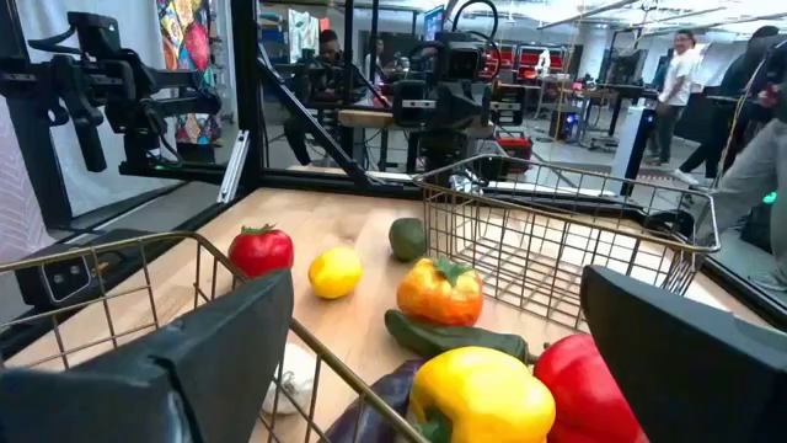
Does the orange-yellow tomato at (438, 293) measure less than 4in from side to side? Return a boolean. -> true
Compare the orange-yellow tomato at (438, 293) with the red pepper at (594, 420): which one is closer to the camera? -> the red pepper
What is the distance between the camera and the yellow pepper at (480, 400) in inches? -> about 9.1in
